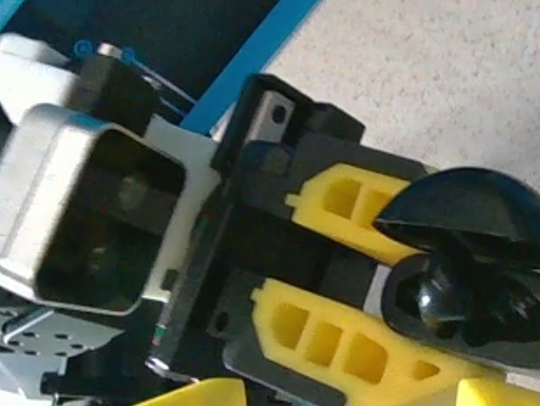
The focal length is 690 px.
- Where along the depth axis is the point at 226,137, counting from the camera (millimetres)? Number only.
= 216
- Which of these two is further from the camera: the point at 179,49, the point at 418,200?
= point at 179,49
- How much is the distance from the point at 219,27 to the point at 294,389 (millimetres)? Number only.
= 608
- Determine whether the point at 219,27 or the point at 472,303 is closer to the camera.
= point at 472,303
